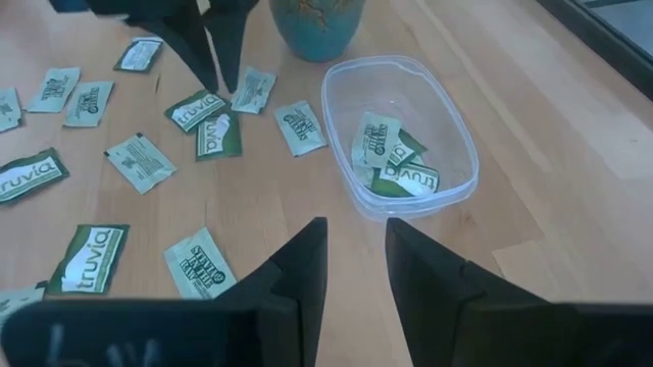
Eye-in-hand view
After applying np.flipud to the image, which would appear higher, the pale packet near (298, 121) or the green packet near (83, 275)?
the green packet
Which side, left or right, should the arm veer to avoid clipping the green packet near (83, 275)?
right
For an observer opposite the camera and looking at it, does the pale packet near (298, 121) appear to the left of the green packet near (83, 275)?
yes
